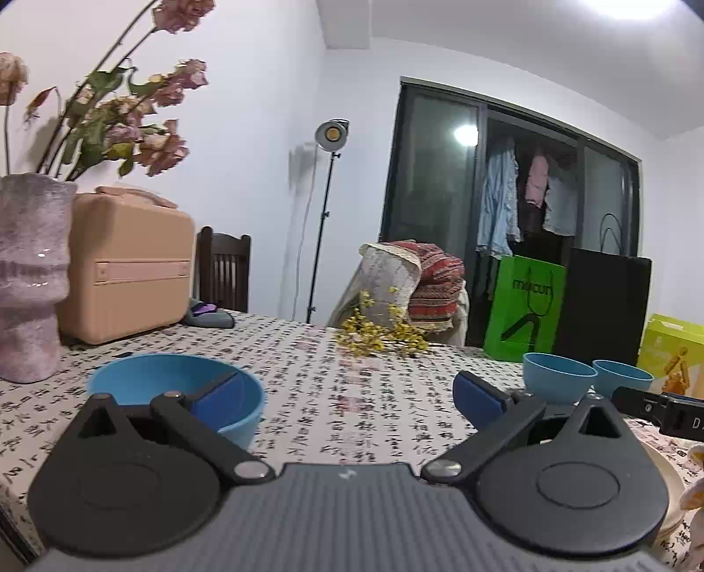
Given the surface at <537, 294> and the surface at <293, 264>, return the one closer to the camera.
The surface at <537, 294>.
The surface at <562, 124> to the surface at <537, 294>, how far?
2.32 meters.
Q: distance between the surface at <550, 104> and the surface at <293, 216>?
2.32 meters.
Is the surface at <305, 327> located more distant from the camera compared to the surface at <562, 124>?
No.
